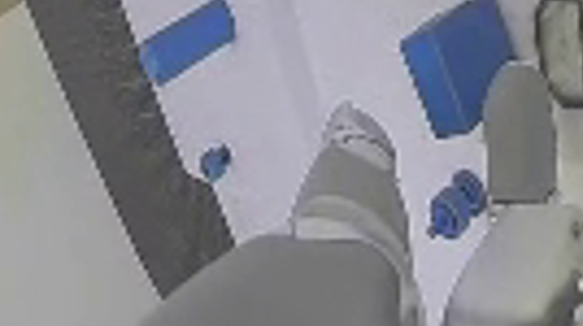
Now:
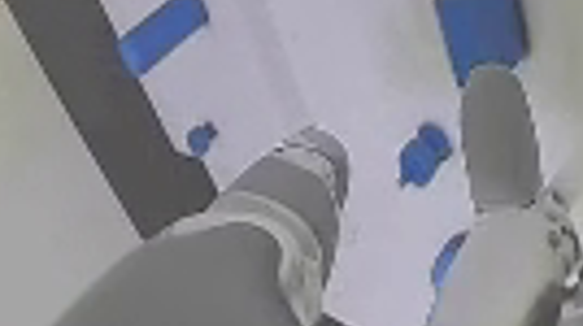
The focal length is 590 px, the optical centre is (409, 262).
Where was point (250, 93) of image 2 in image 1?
[273, 119]
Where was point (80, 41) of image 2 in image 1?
[98, 48]
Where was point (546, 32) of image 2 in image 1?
out of view
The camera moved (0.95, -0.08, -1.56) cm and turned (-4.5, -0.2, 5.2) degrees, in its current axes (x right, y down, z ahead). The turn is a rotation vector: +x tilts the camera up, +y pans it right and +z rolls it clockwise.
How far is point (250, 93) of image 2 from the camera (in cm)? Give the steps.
In image 1: (273, 119)
Lens distortion: too large to triangulate
Estimated depth ≈ 25.1 cm
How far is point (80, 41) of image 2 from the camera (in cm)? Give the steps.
In image 1: (98, 48)
Lens distortion: too large to triangulate
Estimated depth ≈ 42.2 cm
